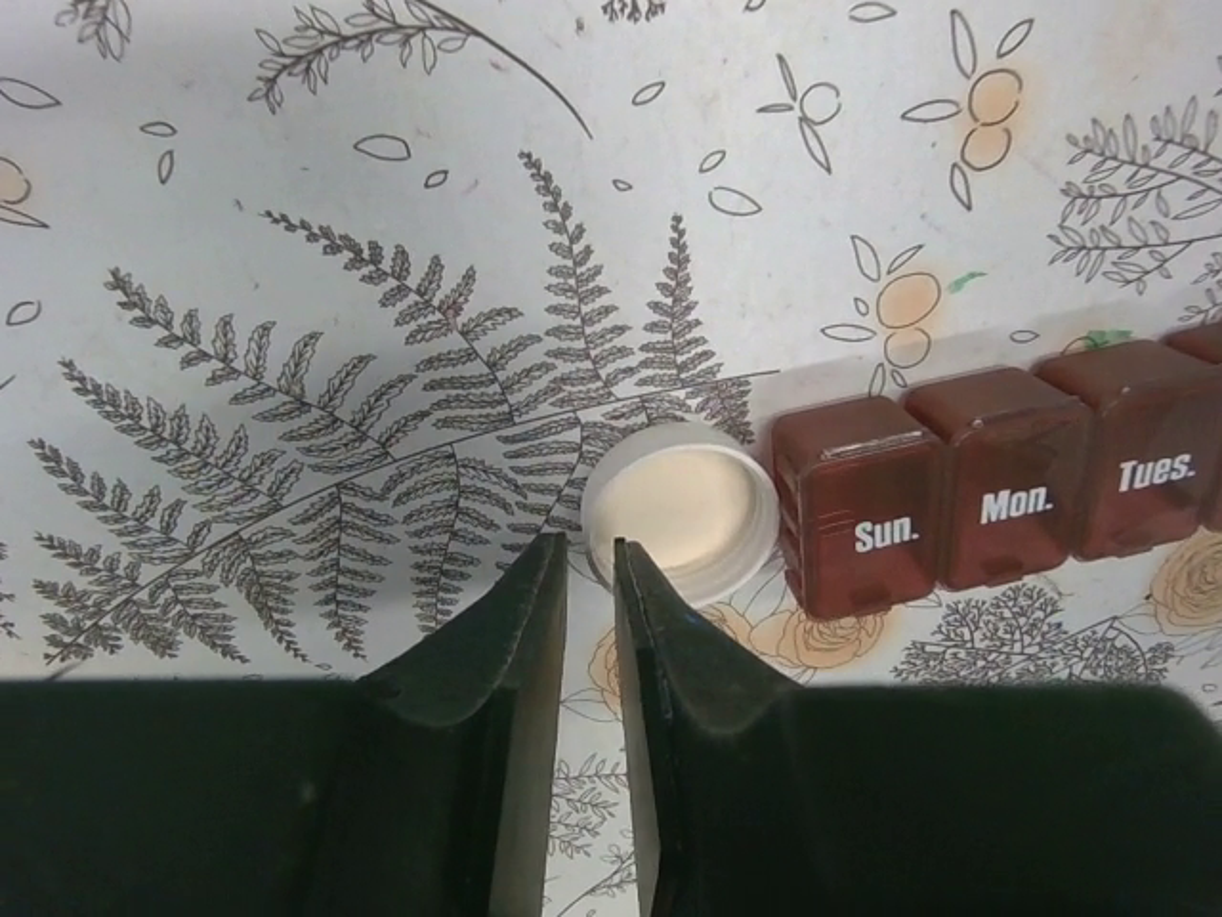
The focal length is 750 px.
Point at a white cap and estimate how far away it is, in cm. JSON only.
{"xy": [680, 491], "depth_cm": 15.6}
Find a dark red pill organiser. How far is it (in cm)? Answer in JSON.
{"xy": [1003, 472], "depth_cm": 13.8}
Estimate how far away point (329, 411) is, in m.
0.140
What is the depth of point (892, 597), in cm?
15.0
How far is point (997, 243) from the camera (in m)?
0.141
